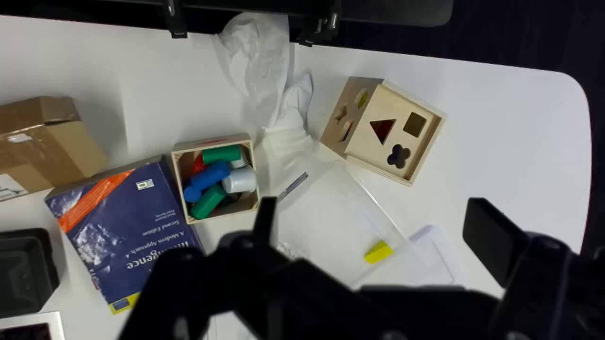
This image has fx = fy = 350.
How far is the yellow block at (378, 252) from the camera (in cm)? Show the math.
Real span ≈ 6.3 cm
Opposite edges: (368, 263), (387, 244)
Apparent span = √((387 - 368)² + (263 - 244)²) = 27 px
Depth = focal length × real span / apparent span = 350 × 6.3 / 27 = 81.7 cm
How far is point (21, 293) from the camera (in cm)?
57.6
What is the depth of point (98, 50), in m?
0.555
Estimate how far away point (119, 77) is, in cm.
57.4
